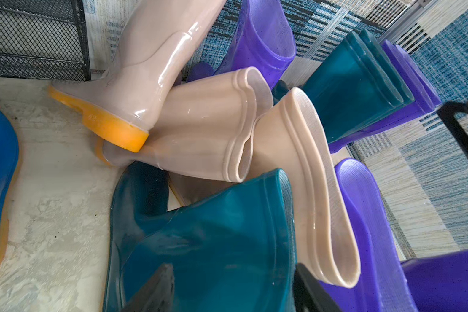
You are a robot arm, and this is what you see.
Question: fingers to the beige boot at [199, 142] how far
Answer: Close to 0.159 metres.

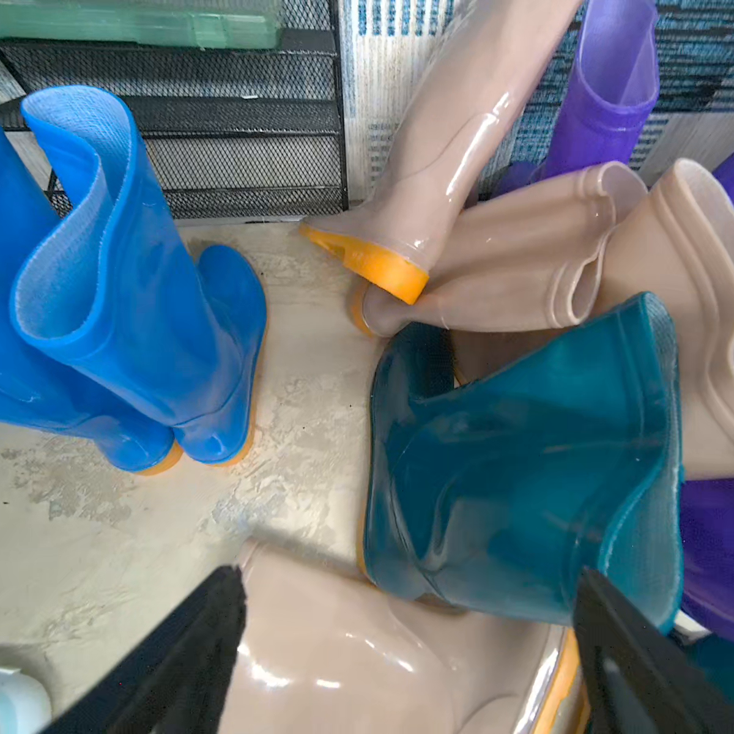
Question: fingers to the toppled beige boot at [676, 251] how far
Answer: Close to 0.224 metres.

